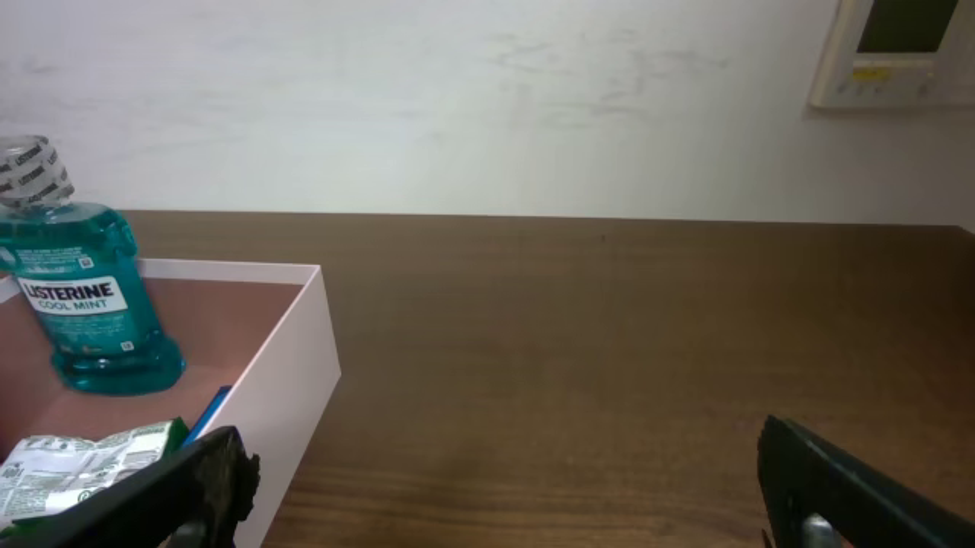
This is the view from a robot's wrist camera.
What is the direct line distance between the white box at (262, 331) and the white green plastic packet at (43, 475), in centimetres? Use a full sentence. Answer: The actual distance between the white box at (262, 331) and the white green plastic packet at (43, 475) is close to 13.8 centimeters.
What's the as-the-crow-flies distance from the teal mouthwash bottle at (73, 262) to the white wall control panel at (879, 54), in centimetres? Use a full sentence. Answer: In the real scene, the teal mouthwash bottle at (73, 262) and the white wall control panel at (879, 54) are separated by 71.4 centimeters, point to point.
